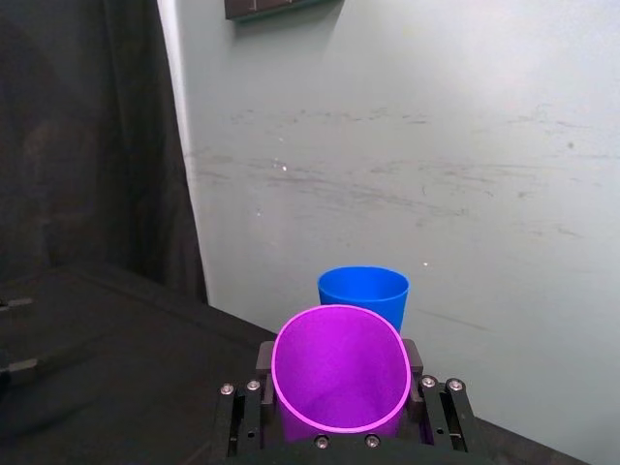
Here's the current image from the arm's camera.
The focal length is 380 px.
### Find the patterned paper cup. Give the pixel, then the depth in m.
Patterned paper cup not visible

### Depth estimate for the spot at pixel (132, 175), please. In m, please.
0.876 meters

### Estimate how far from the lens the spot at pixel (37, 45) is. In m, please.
0.715 meters

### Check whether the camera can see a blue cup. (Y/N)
Y

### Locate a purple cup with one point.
(339, 368)

